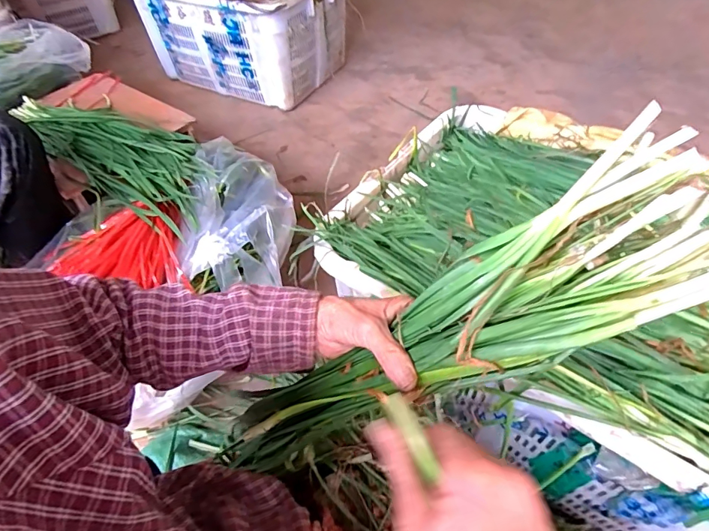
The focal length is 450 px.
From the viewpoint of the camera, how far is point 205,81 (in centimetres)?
156.3

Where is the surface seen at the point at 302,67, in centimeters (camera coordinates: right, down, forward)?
(-17.5, -66.4, 147.1)

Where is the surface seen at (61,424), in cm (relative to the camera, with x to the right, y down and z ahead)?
(-14.6, 7.9, 22.0)

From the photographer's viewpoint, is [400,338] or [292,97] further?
[292,97]

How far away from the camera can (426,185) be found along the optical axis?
750mm

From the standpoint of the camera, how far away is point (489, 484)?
0.239 metres

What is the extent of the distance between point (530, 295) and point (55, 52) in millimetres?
1352

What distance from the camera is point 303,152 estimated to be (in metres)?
1.392

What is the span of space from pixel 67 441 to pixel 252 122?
142.2 cm

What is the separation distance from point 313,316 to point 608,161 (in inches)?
9.69

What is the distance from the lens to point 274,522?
0.430 metres

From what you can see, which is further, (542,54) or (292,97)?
(542,54)

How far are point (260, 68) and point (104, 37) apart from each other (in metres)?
0.889

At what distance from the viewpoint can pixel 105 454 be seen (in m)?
0.243

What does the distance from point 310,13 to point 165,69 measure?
649mm

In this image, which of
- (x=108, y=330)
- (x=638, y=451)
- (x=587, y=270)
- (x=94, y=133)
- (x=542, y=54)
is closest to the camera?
(x=587, y=270)

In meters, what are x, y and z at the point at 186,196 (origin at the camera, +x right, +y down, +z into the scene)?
(-0.329, -0.136, 0.855)

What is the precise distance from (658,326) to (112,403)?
1.735 ft

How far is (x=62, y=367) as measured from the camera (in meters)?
0.253

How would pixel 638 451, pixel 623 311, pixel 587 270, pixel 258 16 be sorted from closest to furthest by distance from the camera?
pixel 623 311 < pixel 587 270 < pixel 638 451 < pixel 258 16

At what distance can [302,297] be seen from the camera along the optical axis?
39.9 cm

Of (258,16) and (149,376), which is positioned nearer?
(149,376)

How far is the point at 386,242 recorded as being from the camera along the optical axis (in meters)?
0.643
